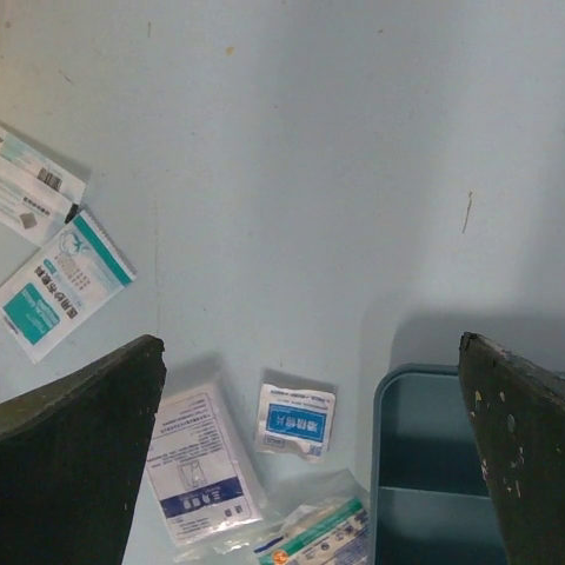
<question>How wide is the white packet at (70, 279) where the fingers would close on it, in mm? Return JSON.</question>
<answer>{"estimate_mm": 59}</answer>
